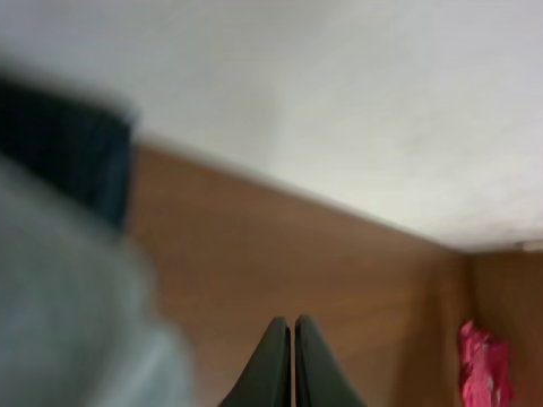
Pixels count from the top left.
What distance is the spot at (414, 136) from the camera at (cm)? Digits only. 22.1
What's the spatial distance between the spot at (141, 253) and the spot at (92, 97) (cm)? Digits only. 7.8
I need the actual distance from the spot at (86, 17) to the spot at (438, 388), not the on-screen one. I need it in cm. Digits only. 64.9
Q: distance between the spot at (446, 356) and the spot at (414, 136) (cm)? Digits only. 55.7
